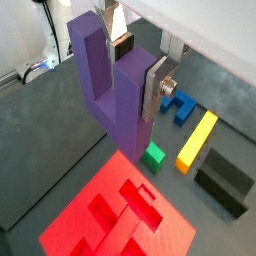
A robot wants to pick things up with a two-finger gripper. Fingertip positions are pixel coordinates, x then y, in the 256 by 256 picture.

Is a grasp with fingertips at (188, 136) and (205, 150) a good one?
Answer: Yes

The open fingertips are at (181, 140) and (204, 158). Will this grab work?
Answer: Yes

